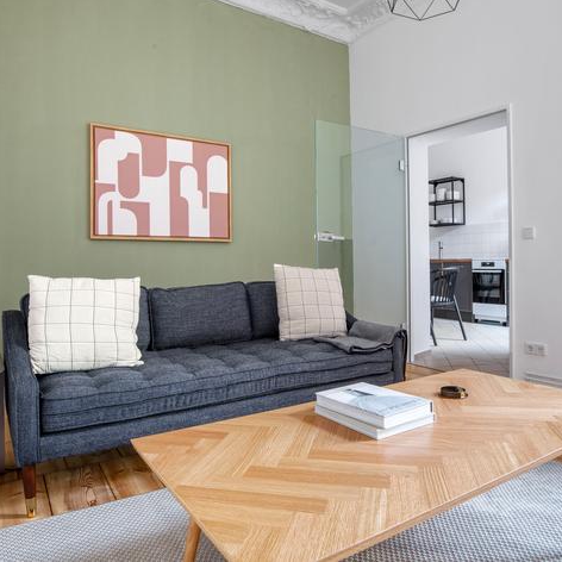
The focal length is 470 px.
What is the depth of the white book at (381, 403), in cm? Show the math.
Edge pixels: (320, 391), (422, 417)
True span ≈ 31.1 cm
Apparent span = √((422 − 320)² + (417 − 391)²) = 105 px
Distance = focal length × true span / apparent span = 470 × 31.1 / 105 = 139.2 cm
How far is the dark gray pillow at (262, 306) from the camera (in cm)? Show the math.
Edge pixels: (260, 281), (265, 338)
True span ≈ 37.1 cm
Apparent span = √((265 − 260)² + (338 − 281)²) = 57 px
Distance = focal length × true span / apparent span = 470 × 37.1 / 57 = 305.9 cm
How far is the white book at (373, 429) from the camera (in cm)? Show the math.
Edge pixels: (315, 412), (433, 421)
True span ≈ 34.1 cm
Apparent span = √((433 − 315)² + (421 − 412)²) = 118 px
Distance = focal length × true span / apparent span = 470 × 34.1 / 118 = 135.8 cm
